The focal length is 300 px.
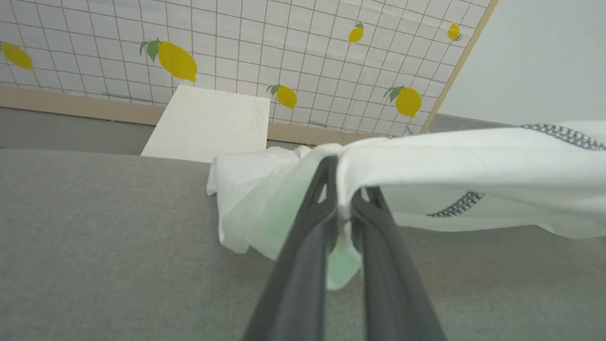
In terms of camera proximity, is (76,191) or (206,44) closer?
(76,191)

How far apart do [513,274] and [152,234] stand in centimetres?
29.2

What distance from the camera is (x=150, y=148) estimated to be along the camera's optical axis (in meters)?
0.578

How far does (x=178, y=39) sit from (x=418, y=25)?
536mm

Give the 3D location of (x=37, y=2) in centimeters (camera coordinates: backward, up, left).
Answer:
(-57.7, 32.8, 51.9)

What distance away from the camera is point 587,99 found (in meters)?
1.029

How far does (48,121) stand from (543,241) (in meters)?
1.009

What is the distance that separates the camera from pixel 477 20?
0.622 meters

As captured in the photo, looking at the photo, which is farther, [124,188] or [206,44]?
[206,44]

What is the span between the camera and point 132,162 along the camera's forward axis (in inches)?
10.78

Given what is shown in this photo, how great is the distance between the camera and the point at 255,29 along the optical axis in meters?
0.631

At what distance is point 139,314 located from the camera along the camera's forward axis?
0.601 feet

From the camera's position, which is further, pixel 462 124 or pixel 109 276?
pixel 462 124

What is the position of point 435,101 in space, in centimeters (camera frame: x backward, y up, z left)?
(-77.7, 19.3, -36.8)

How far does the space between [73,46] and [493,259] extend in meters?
0.842

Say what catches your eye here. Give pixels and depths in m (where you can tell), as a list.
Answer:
- grey table [69,252]: 0.204 m
- garment [522,156]
- lemon-patterned panel [221,11]: 0.604 m

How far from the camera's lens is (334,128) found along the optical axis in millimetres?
837

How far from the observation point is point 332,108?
78.6 cm
